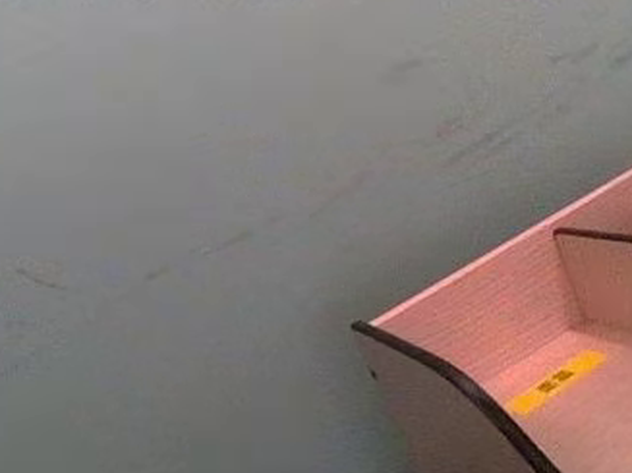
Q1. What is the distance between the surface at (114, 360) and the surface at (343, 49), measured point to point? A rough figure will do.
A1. 8in

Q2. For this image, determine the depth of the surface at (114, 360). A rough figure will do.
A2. 15in

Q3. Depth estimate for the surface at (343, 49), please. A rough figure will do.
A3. 15in

